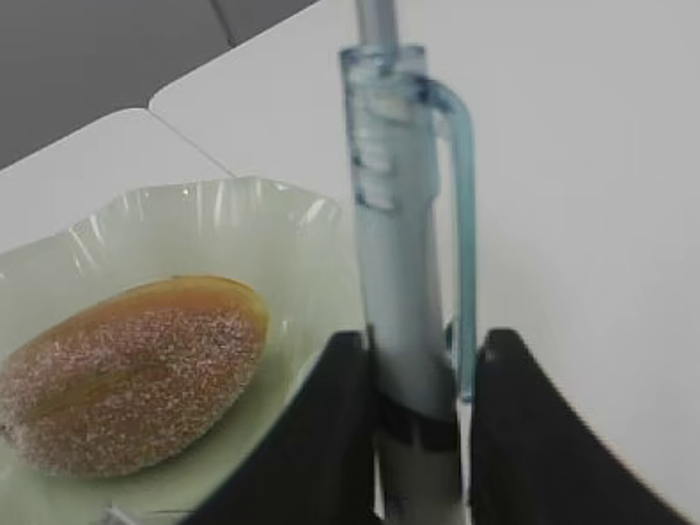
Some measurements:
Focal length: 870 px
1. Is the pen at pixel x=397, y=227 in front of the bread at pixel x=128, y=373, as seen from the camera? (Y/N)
Y.
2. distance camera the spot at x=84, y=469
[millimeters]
I'd say 352 mm.
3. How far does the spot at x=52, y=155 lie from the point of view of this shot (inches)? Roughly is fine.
Somewhere near 26 in.
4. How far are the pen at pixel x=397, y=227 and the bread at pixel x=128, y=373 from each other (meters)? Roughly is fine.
Estimated: 0.25 m.
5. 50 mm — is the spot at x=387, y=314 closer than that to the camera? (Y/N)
N.
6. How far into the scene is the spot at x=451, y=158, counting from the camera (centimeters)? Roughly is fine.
Roughly 47 cm from the viewpoint.
